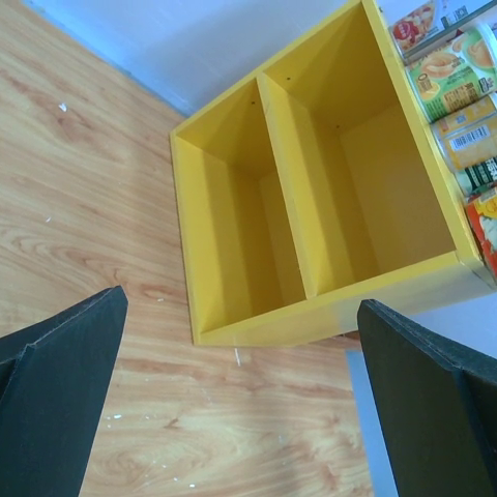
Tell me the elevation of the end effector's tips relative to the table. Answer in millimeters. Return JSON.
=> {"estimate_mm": 293}
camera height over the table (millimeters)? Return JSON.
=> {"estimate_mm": 381}
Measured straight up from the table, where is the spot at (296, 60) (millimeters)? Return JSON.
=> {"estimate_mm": 234}
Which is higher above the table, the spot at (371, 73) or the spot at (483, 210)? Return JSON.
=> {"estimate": "spot at (483, 210)"}
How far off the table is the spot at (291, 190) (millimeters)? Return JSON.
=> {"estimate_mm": 188}
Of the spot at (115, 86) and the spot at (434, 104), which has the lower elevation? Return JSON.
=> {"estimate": "spot at (115, 86)"}
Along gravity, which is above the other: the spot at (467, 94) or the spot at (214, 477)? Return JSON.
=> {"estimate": "spot at (467, 94)"}
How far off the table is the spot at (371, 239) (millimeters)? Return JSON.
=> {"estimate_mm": 199}
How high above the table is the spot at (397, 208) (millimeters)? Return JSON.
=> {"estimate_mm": 252}
